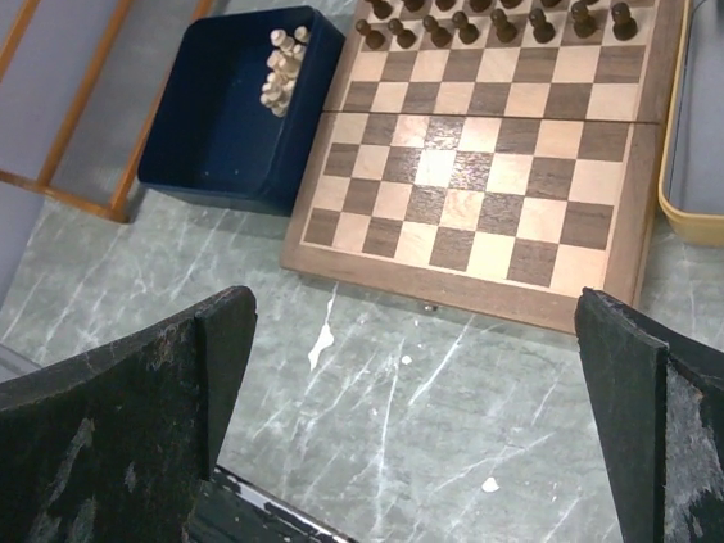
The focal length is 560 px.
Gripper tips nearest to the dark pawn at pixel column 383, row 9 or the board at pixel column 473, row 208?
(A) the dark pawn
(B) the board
B
